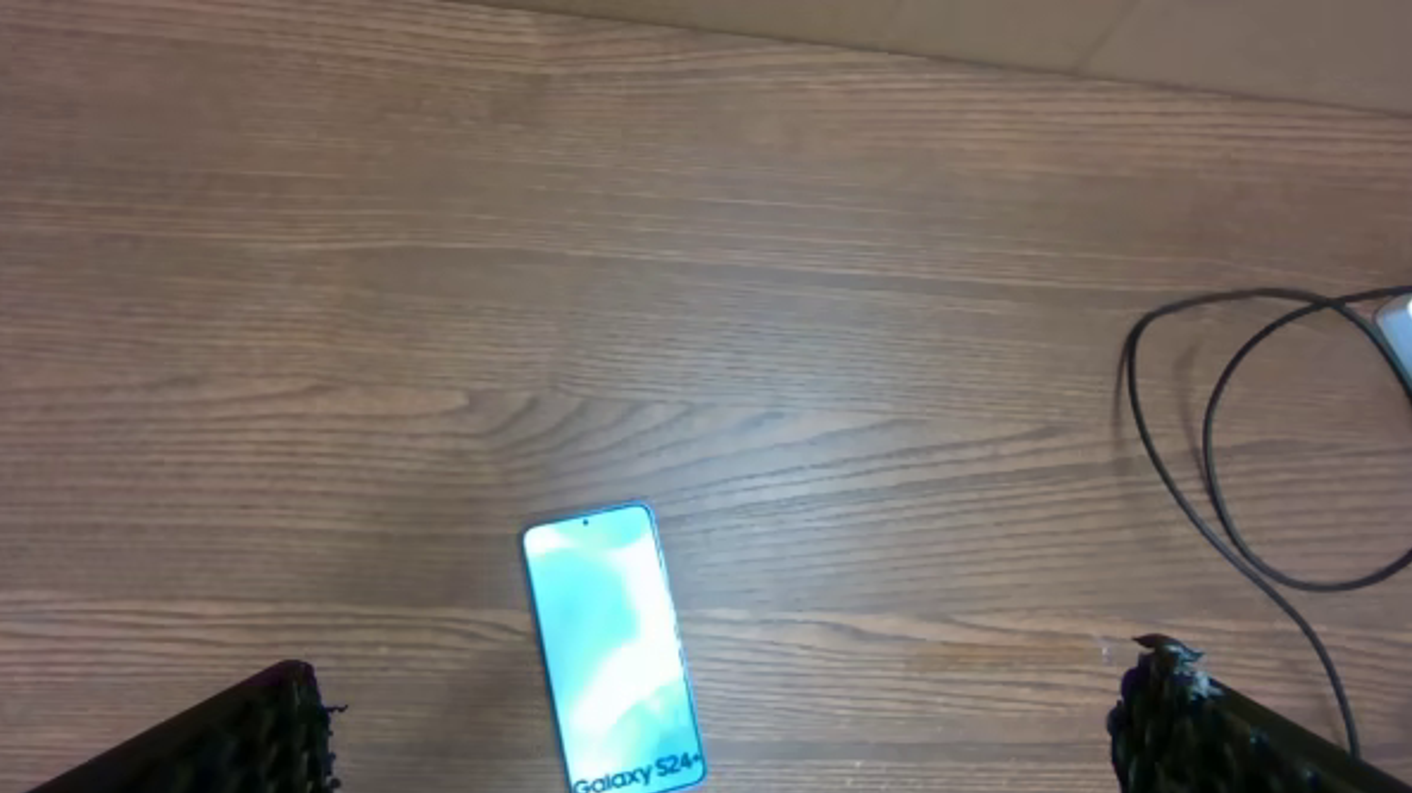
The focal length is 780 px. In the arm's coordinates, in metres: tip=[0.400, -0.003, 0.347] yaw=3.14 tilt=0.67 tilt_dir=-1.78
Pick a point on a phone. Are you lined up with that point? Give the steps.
Phone: pixel (598, 591)
Spot straight below the gripper: (598, 608)
Gap right in the image ~ 0.000 m
Gap up in the image ~ 0.010 m
Image right, in the arm's axes = (cos(yaw), sin(yaw)) = (cos(3.14), sin(3.14)) = (-1.000, 0.002)
Image up, in the arm's axes = (-sin(yaw), cos(yaw)) = (-0.002, -1.000)
Move = gap right * image right + gap up * image up = 0.000 * (-1.000, 0.002) + 0.010 * (-0.002, -1.000) = (0.000, -0.010) m
New position = tip + move = (0.400, -0.003) + (0.000, -0.010) = (0.400, -0.013) m
Distance to move = sqrt(0.000**2 + (-0.010)**2) = 0.010 m
Lined up (within 0.02 m)? 0.010 < 0.02, so yes
